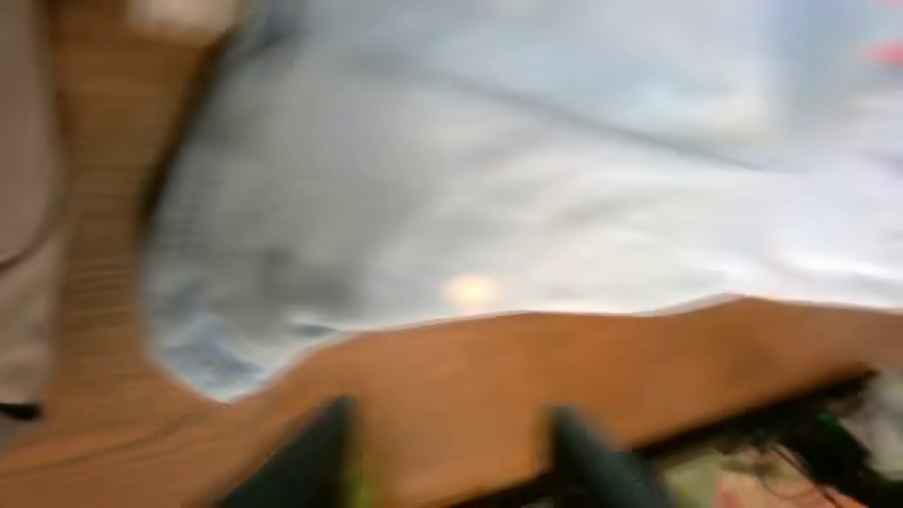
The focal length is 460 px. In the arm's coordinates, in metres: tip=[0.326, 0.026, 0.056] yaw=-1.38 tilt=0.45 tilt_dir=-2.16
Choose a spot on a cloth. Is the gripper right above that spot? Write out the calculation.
Cloth: pixel (462, 160)
Spot straight below the gripper: (379, 217)
Gap right in the image ≈ 0.026 m
Gap up in the image ≈ 0.015 m
Image right, in the arm's axes = (cos(yaw), sin(yaw)) = (cos(-1.38), sin(-1.38)) = (0.190, -0.982)
Image up, in the arm's axes = (-sin(yaw), cos(yaw)) = (0.982, 0.190)
Move = gap right * image right + gap up * image up = 0.026 * (0.190, -0.982) + 0.015 * (0.982, 0.190) = (0.020, -0.023) m
Goal = tip + move = (0.326, 0.026) + (0.020, -0.023) = (0.346, 0.003) m
Distance to move = sqrt(0.020^2 + (-0.023)^2) = 0.030 m
Lined up (within 0.02 m)? 0.030 >= 0.02, so no
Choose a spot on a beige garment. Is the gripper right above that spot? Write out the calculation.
Beige garment: pixel (30, 148)
Spot straight below the gripper: (379, 217)
Gap right in the image ≈ -0.062 m
Gap up in the image ≈ 0.048 m
Image right, in the arm's axes = (cos(yaw), sin(yaw)) = (cos(-1.38), sin(-1.38)) = (0.190, -0.982)
Image up, in the arm's axes = (-sin(yaw), cos(yaw)) = (0.982, 0.190)
Move = gap right * image right + gap up * image up = -0.062 * (0.190, -0.982) + 0.048 * (0.982, 0.190) = (0.035, 0.070) m
Goal = tip + move = (0.326, 0.026) + (0.035, 0.070) = (0.361, 0.096) m
Distance to move = sqrt(0.035^2 + 0.070^2) = 0.078 m
Lined up (within 0.02 m)? 0.078 >= 0.02, so no
